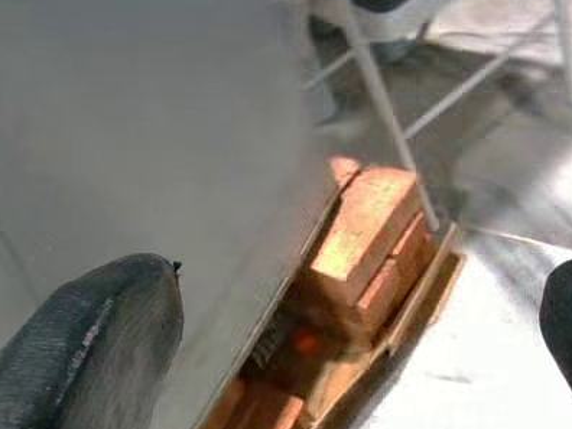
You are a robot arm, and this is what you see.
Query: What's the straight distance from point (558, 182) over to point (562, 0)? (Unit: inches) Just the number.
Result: 12.0
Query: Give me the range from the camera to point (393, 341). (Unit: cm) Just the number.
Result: 83.0
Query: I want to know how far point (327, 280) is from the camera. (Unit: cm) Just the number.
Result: 79.4
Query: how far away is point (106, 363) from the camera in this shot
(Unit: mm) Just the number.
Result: 71
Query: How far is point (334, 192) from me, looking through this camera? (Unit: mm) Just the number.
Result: 831
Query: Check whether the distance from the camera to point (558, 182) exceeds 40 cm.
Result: yes
